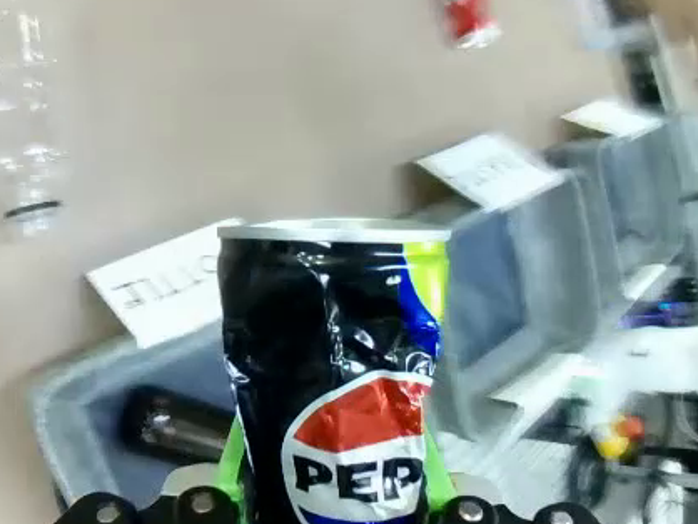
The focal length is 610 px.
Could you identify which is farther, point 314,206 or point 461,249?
point 461,249

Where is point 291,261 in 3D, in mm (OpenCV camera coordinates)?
(-11, 0, 112)

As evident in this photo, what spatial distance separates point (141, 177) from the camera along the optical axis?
461 millimetres

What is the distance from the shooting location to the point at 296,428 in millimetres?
114

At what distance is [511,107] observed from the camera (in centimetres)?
77.6

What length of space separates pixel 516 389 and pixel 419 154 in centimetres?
28.1

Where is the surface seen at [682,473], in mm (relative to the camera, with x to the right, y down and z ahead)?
(747, 449, 1143)

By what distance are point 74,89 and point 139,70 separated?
5.9 cm

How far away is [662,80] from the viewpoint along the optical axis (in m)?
1.69

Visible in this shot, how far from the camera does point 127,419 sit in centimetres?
42.3

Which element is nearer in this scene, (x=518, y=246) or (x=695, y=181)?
(x=518, y=246)

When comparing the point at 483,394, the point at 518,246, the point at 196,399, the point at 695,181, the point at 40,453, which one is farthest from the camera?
the point at 695,181

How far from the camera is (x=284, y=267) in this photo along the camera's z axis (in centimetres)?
11.2

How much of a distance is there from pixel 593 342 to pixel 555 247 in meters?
0.13

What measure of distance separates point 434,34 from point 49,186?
480 millimetres

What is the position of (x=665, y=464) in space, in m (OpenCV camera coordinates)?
(0.716, 0.437, 1.174)

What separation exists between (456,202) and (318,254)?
20.18 inches

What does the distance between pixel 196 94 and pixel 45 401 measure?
287 millimetres

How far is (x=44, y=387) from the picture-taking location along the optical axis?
13.30 inches

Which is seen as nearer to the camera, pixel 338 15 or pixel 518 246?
pixel 338 15

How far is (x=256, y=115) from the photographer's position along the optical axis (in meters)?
0.53

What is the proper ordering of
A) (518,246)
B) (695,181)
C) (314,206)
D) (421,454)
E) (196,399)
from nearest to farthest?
(421,454)
(196,399)
(314,206)
(518,246)
(695,181)

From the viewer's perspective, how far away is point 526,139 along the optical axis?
0.79 metres
